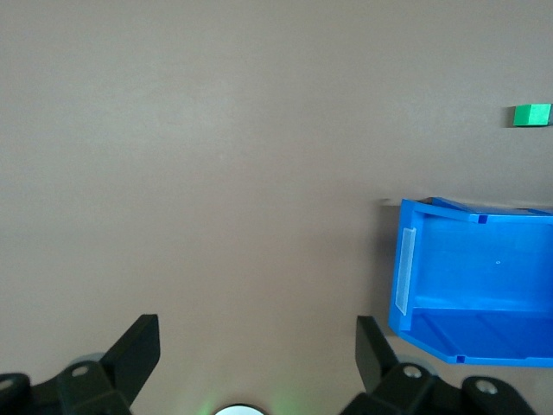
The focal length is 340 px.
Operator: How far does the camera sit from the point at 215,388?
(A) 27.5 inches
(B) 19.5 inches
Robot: (A)
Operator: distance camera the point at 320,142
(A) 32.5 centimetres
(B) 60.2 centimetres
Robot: (B)
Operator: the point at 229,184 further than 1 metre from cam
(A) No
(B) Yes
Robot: (A)
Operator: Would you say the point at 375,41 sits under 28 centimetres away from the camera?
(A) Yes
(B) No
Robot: (B)
